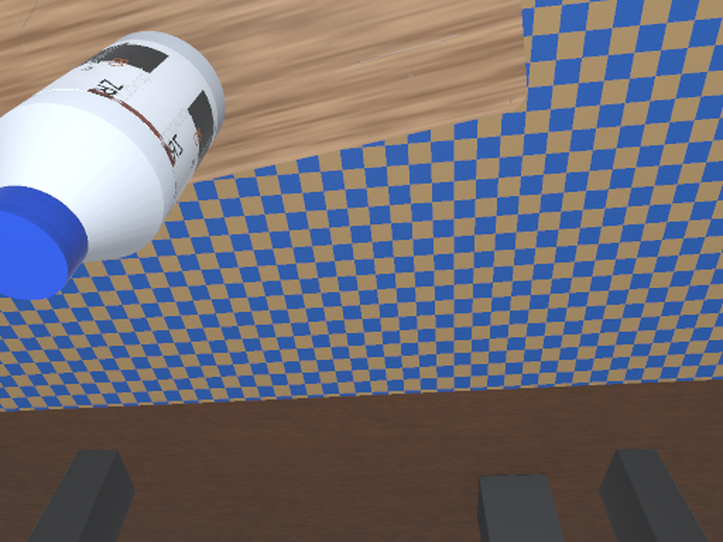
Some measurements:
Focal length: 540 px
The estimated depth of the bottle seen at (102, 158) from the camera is 16.2 centimeters.
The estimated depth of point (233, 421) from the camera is 165.6 centimeters.
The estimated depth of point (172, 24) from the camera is 23.2 centimeters.
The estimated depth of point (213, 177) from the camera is 27.5 centimeters.
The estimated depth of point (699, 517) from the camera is 189.8 centimeters.
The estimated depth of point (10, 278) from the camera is 15.2 centimeters.
